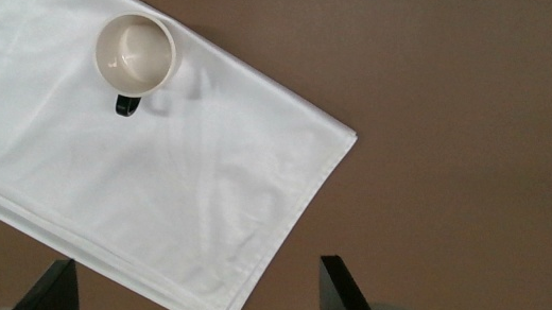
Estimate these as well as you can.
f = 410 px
Query: Need the left-right offset of the white mug located at 135,52 wrt the fingertips. Report lengths in meters. Round it. Tell me briefly.
Result: Approximately 0.10 m to the left.
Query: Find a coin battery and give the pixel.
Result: I don't see any coin battery in this image.
